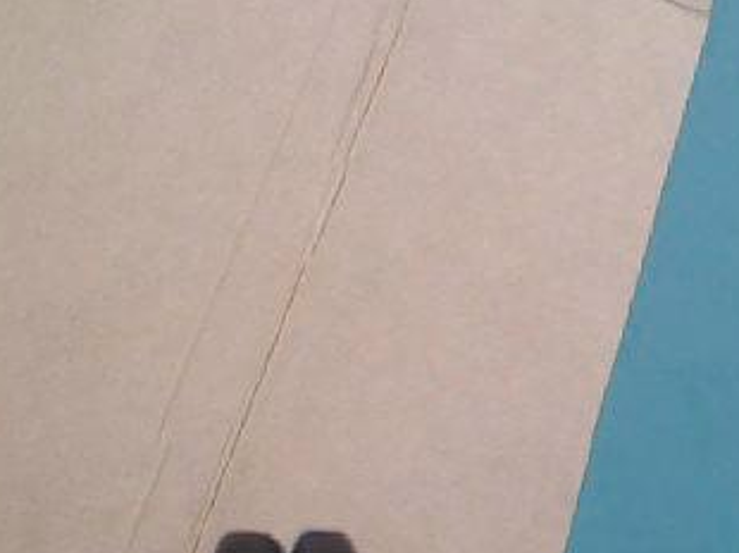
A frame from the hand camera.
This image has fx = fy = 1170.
Q: From where the camera stands, is the spot at [489, 199] or the spot at [101, 477] closer?
A: The spot at [101, 477]
Q: how far away is the spot at [346, 387] from the camera in this shot
Give it in inches. No need to be exact.
A: ~13 inches
Q: Guess how far the spot at [301, 241] is from the lens. Give it in inches. No need to be exact.
A: ~14 inches
